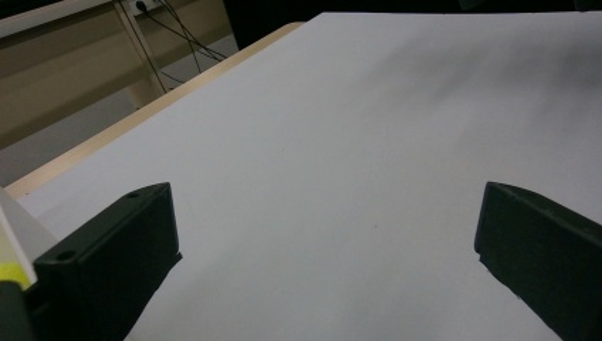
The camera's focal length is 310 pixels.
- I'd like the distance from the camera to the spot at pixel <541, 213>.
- 2.8 inches
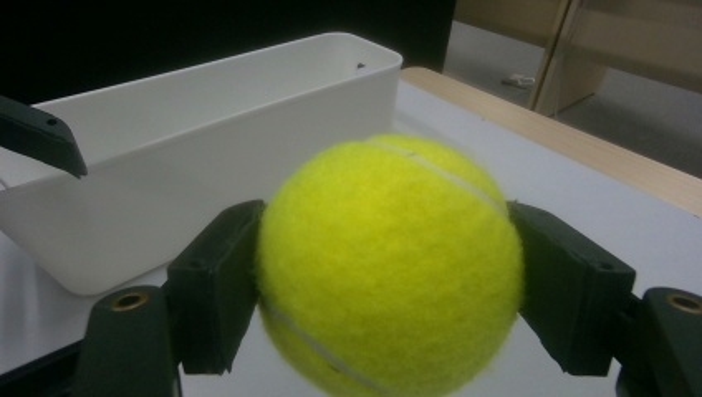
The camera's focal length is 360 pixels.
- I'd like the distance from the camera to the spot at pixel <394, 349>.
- 2.7 inches
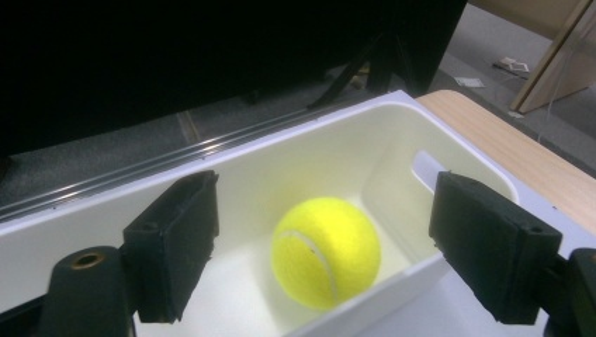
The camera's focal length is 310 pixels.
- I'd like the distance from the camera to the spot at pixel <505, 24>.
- 83.8 inches
